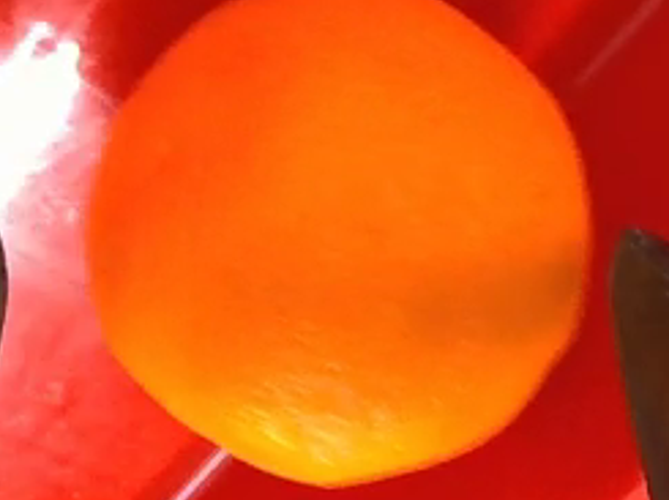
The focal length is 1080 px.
- Say the depth of the orange ball. I need it in inches.
= 5
- Determine whether the orange ball is narrower than 4 inches.
= Yes.
